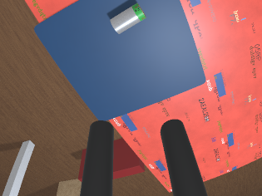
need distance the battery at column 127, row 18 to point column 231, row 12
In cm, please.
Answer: 22.9
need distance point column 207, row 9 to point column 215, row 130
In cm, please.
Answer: 38.6
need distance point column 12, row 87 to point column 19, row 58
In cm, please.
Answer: 29.0
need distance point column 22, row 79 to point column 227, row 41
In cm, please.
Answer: 139.8
